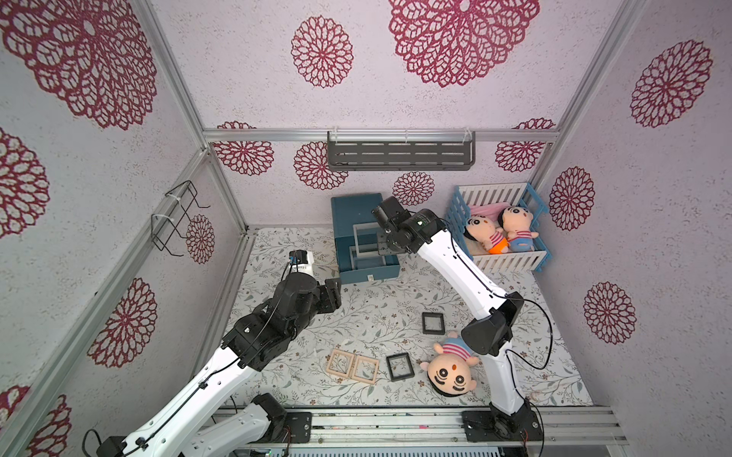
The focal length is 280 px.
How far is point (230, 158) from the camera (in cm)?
103.3
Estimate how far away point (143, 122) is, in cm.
72.0
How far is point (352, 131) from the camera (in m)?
0.931
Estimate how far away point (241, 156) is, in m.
1.025
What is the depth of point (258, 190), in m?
1.137
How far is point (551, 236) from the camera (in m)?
1.037
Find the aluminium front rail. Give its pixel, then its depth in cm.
(333, 429), 76.6 cm
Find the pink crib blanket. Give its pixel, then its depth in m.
(494, 210), 1.140 m
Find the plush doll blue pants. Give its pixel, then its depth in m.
(516, 221), 1.039 m
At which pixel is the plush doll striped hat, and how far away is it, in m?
(448, 371), 0.764 m
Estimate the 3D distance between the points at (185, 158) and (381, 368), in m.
0.893
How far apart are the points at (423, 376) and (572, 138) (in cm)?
90.4
